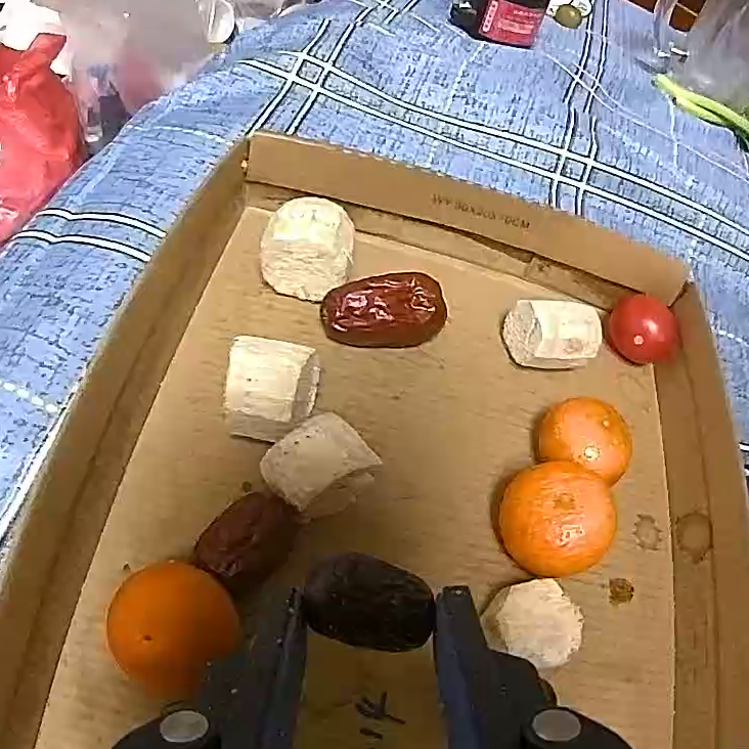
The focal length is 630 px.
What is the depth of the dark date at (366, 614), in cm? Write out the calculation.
True size ≈ 1.9 cm
Edges: (355, 647), (385, 560)
Size in pixels = √((385 − 355)² + (647 − 560)²) = 92 px
Distance = focal length × true size / size in pixels = 630 × 1.9 / 92 = 13.0 cm
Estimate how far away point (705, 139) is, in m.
0.41
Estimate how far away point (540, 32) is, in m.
0.43
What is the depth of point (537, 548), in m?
0.18
